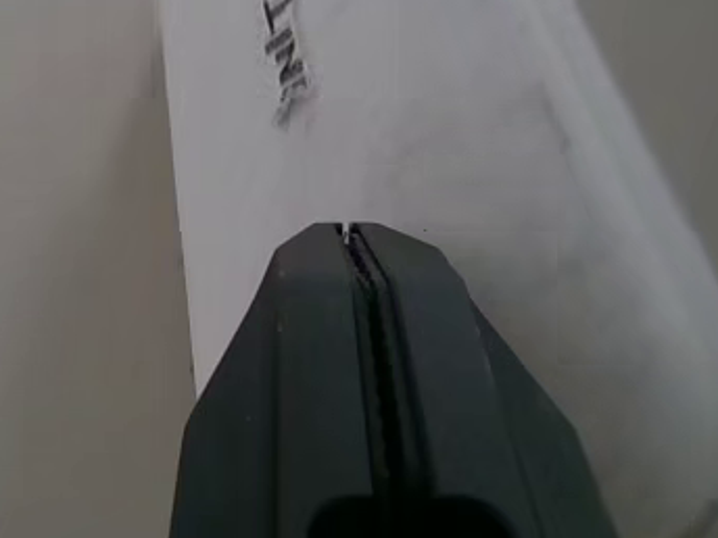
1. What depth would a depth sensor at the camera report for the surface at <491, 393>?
67 mm
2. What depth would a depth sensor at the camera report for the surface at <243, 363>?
69 mm
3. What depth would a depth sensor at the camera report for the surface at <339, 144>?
117 mm
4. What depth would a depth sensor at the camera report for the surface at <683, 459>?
82 mm
